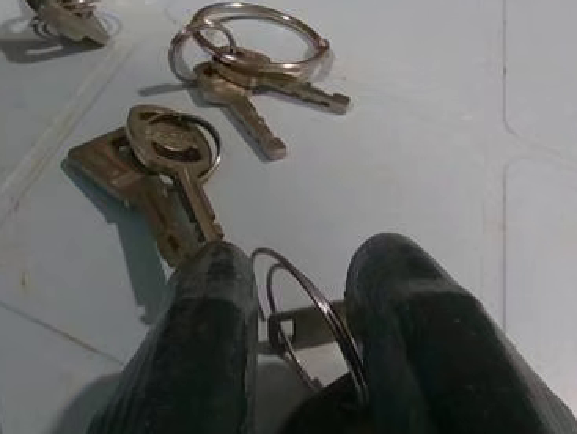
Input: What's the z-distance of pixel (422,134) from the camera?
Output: I'd say 174 millimetres.
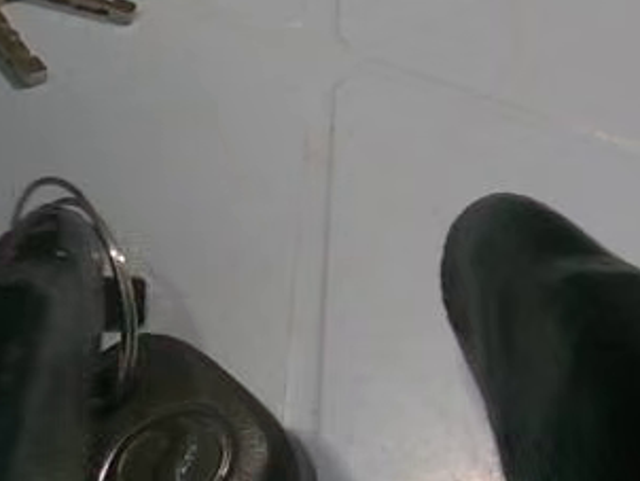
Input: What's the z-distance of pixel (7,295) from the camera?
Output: I'd say 77 millimetres.
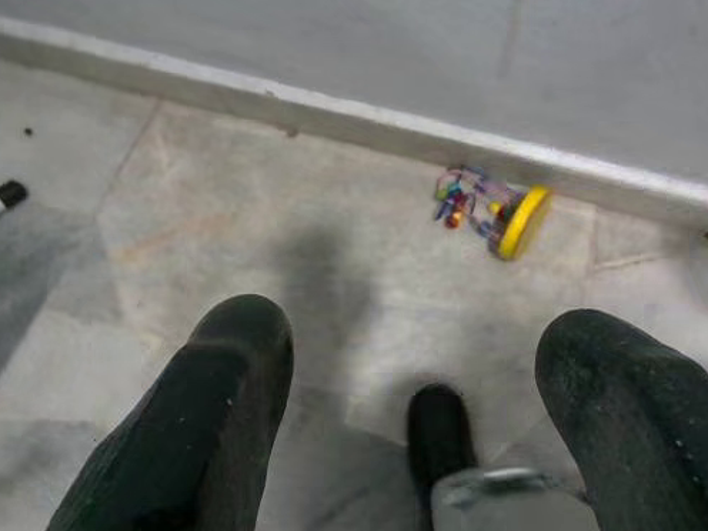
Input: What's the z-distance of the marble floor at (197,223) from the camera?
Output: I'd say 719 millimetres.
